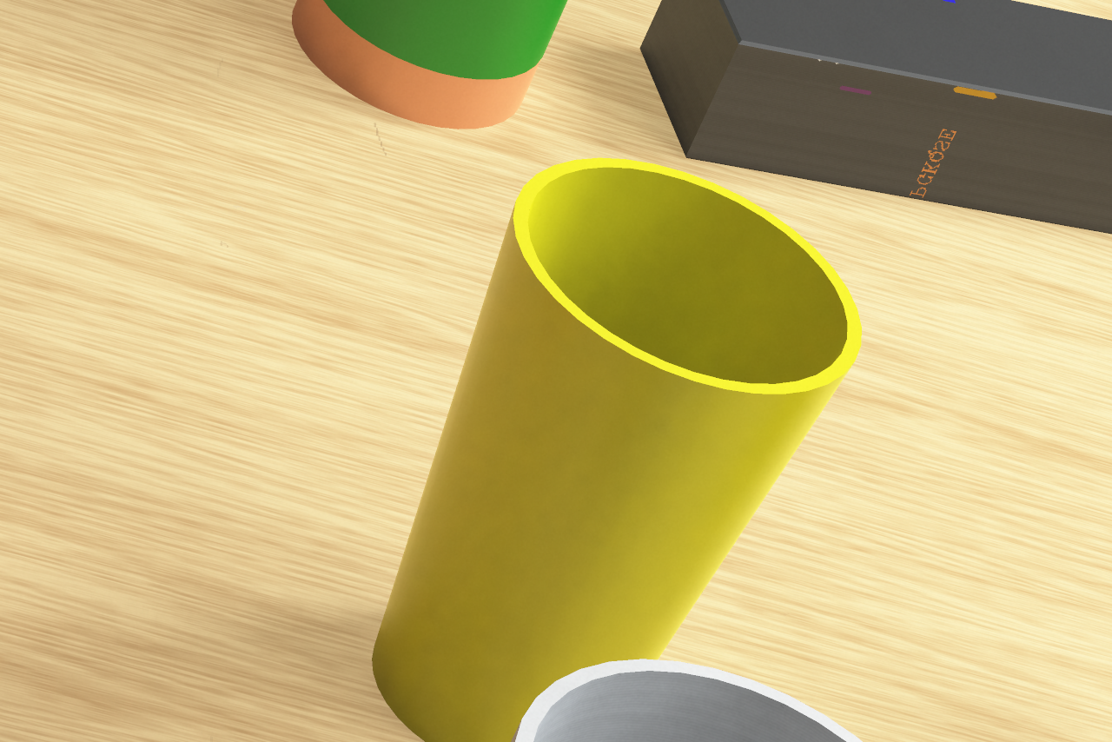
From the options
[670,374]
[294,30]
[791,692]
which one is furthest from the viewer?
[294,30]

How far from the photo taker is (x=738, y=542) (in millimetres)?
1052

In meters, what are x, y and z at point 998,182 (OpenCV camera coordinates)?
(0.112, -0.048, 1.204)

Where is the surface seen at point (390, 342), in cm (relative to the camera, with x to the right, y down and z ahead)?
(-3.7, -0.6, 106.4)

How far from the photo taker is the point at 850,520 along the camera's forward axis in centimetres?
107.6

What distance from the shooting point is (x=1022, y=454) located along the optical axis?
1.125 meters

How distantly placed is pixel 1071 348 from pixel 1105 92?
7.4 cm

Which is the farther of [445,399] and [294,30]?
[294,30]

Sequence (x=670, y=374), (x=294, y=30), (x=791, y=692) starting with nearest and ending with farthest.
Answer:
(x=670, y=374), (x=791, y=692), (x=294, y=30)

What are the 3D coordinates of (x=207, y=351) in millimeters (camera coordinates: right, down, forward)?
(-76, -4, 1035)

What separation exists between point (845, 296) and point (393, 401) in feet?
0.488

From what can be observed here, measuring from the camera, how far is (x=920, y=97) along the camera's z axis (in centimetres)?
118.1

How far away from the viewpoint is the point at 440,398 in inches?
41.50

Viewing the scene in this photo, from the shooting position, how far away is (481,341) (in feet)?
3.014

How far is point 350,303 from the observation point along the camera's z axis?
3.513 feet

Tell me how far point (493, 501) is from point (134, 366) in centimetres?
13.0

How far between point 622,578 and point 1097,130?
1.057ft

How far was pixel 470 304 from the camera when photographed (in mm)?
1089

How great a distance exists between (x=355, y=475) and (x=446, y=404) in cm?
4.1

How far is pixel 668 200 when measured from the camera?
3.104ft

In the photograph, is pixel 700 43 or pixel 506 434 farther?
pixel 700 43

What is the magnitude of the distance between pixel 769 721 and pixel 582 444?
0.272ft

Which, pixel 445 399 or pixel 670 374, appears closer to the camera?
pixel 670 374
